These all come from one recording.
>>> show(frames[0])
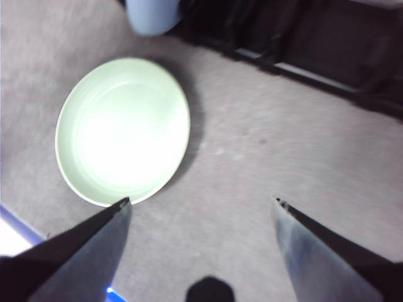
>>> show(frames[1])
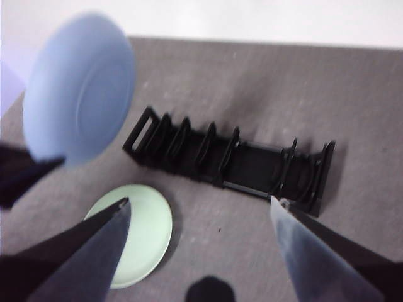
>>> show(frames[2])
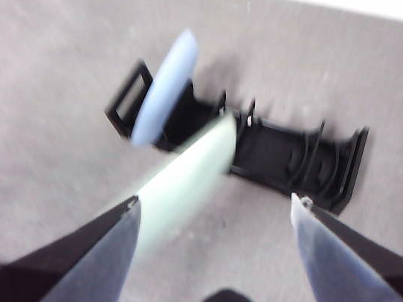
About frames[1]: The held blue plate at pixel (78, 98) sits 13.2 in from the camera.
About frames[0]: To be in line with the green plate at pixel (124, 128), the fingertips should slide 4.6 in left.
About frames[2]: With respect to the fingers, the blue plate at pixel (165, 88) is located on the left.
